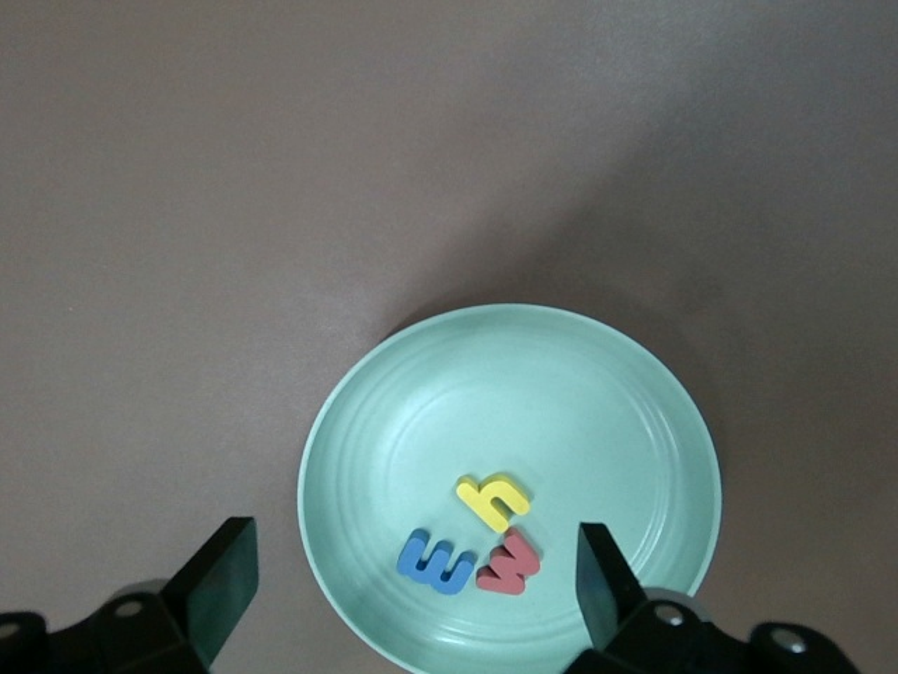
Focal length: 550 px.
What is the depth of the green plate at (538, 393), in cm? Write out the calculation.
True size: about 19.7 cm
Edges: (299, 489), (720, 489)
Size in pixels = 720 - 299 = 421 px
Distance from the camera = focal length * true size / size in pixels = 550 * 19.7 / 421 = 25.7 cm
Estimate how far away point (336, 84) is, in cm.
25.2
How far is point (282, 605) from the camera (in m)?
0.30
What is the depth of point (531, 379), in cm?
26.6
